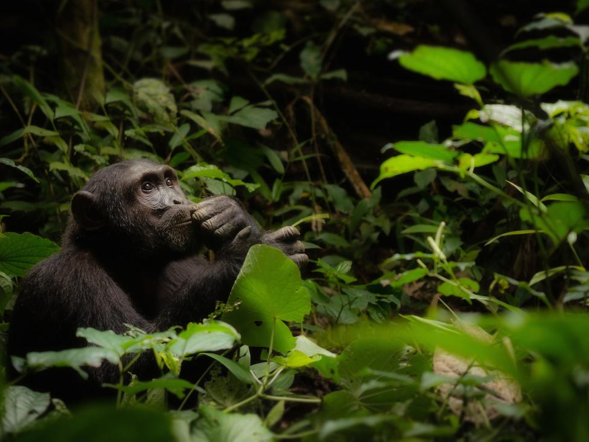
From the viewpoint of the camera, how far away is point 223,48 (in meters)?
7.43

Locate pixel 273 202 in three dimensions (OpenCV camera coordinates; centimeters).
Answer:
(-21, -19, 606)

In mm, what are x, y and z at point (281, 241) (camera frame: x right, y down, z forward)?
(-79, 124, 3604)

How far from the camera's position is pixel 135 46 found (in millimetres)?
7331

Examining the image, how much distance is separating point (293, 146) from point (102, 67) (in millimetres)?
2244

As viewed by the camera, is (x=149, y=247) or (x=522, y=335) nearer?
(x=522, y=335)

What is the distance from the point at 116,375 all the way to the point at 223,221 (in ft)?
3.56

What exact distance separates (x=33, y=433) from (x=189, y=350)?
0.73 meters

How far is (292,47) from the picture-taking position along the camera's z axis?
7324 mm

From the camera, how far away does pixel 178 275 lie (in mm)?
4228

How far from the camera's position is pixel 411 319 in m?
2.73

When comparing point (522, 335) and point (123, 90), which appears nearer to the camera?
point (522, 335)

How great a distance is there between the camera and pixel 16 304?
350 cm

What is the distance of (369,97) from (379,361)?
201 inches

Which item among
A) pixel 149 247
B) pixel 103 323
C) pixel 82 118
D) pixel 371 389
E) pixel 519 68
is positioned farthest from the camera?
pixel 82 118

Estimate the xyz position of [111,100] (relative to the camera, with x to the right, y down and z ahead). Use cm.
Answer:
(-181, -118, 596)

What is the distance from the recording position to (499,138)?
213 cm

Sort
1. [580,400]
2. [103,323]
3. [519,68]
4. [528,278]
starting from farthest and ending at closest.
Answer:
[528,278] > [103,323] > [519,68] > [580,400]

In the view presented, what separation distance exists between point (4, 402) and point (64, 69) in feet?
16.1

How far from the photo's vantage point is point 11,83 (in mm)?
6442

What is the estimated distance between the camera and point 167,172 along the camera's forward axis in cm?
440

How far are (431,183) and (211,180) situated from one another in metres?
2.51

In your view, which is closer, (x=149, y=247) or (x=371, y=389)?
(x=371, y=389)
